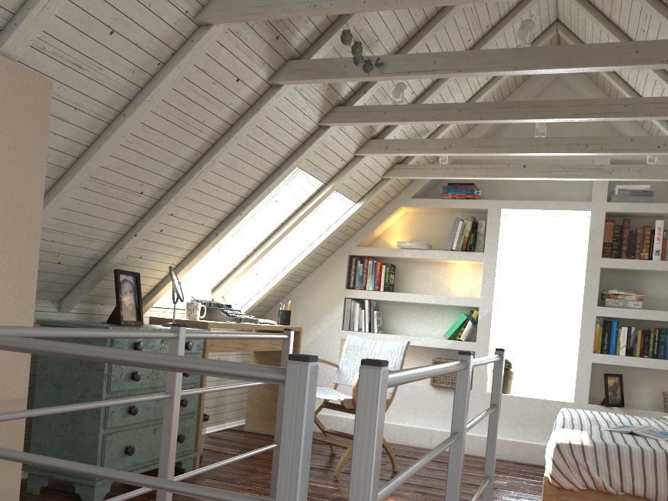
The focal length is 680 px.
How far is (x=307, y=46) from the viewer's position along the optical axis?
3.02 metres

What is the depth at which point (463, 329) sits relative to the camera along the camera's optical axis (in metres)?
4.94

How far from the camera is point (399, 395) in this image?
5000mm

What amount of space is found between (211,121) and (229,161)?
1.19ft

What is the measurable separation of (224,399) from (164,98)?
2.80m

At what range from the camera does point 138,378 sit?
9.71ft

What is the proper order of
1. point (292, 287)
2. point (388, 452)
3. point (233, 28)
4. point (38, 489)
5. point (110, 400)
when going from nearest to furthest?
point (110, 400)
point (233, 28)
point (38, 489)
point (388, 452)
point (292, 287)

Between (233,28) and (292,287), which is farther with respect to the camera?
(292,287)

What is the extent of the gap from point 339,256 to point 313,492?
7.68 ft

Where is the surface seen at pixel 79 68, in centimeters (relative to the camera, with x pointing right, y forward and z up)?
(-84, 231, 59)

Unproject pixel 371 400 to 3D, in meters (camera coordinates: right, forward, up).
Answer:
(0.05, 0.87, -0.20)

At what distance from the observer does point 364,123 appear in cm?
351

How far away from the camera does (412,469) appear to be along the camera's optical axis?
3.68 feet

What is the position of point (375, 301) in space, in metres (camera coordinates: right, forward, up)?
(0.32, 5.31, -0.40)

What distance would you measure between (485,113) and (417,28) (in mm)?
572

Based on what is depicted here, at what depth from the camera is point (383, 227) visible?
5.33 meters

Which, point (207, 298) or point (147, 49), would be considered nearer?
point (147, 49)

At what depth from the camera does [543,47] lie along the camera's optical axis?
2.64 m

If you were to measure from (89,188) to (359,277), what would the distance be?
9.05 ft

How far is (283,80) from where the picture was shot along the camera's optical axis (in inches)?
118

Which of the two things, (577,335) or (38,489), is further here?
(577,335)

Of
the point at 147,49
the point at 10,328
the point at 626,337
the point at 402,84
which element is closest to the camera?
the point at 10,328

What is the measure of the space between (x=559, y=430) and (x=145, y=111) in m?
2.28
